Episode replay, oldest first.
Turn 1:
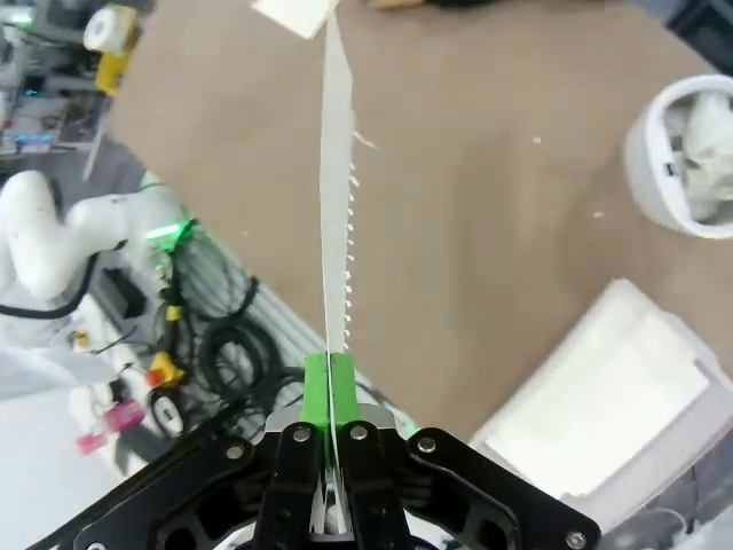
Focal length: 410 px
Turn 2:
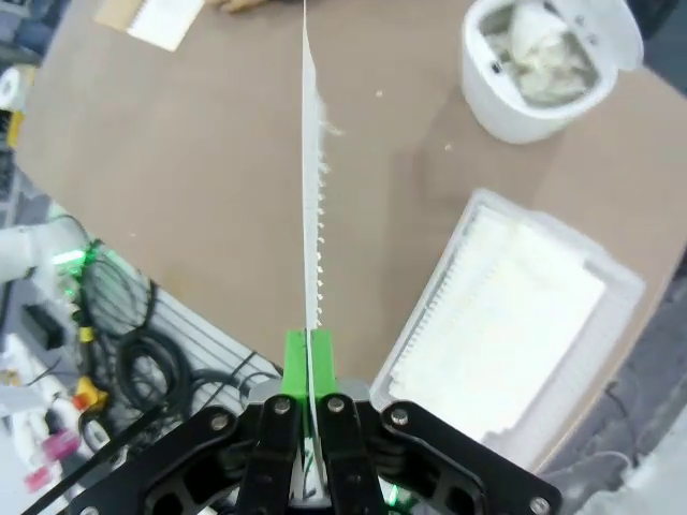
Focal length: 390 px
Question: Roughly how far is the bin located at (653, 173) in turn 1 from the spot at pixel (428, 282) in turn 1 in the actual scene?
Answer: 29 cm

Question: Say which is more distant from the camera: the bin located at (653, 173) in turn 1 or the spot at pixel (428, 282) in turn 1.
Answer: the spot at pixel (428, 282) in turn 1

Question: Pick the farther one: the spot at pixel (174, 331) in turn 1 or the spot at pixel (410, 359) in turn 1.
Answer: the spot at pixel (174, 331) in turn 1

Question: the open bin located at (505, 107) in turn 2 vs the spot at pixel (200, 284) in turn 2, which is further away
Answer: the spot at pixel (200, 284) in turn 2

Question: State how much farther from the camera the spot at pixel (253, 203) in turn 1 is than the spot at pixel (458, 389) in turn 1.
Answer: 8 cm

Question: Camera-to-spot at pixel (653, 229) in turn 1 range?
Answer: 38 cm

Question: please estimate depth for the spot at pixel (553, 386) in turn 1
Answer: 44 cm

